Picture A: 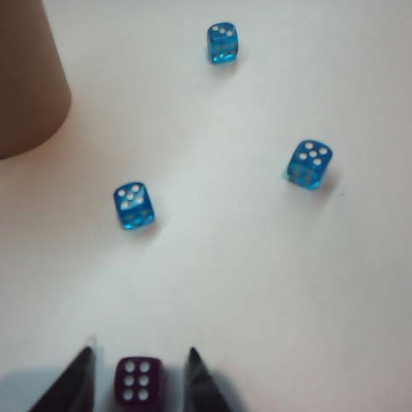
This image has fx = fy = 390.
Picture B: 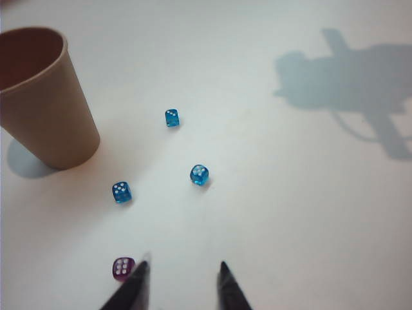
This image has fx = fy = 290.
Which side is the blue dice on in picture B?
left
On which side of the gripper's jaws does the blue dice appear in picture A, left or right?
right
